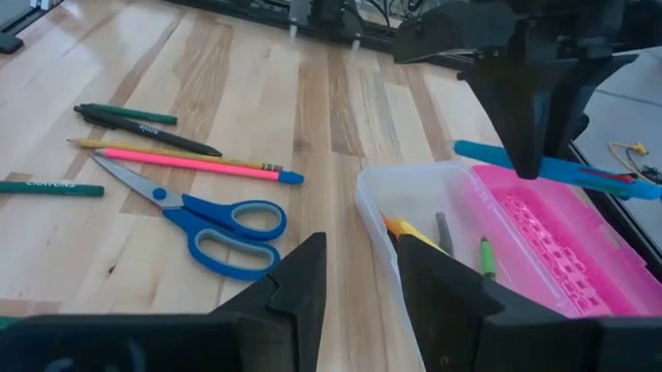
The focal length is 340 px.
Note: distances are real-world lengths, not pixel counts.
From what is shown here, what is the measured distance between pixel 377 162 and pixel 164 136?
0.221 m

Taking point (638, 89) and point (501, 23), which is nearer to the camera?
point (501, 23)

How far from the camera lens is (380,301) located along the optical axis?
0.888 ft

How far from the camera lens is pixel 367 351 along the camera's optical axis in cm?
24.1

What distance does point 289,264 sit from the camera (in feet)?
0.266

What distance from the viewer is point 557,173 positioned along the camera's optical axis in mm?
199

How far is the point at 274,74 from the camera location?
0.455m

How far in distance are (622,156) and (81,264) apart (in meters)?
3.291

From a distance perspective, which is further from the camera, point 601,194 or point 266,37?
point 266,37

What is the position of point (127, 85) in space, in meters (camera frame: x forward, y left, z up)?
(0.366, 0.224, 0.112)

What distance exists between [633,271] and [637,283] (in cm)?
1.2

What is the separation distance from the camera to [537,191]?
41.0 centimetres

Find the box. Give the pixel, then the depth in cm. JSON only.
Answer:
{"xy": [393, 221], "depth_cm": 31.5}

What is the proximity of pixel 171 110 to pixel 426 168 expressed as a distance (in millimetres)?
275

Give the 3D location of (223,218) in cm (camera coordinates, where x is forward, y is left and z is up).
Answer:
(27.3, 8.7, -2.5)

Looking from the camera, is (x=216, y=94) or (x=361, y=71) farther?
(x=361, y=71)

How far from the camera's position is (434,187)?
354mm

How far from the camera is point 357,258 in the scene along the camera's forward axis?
0.292 m
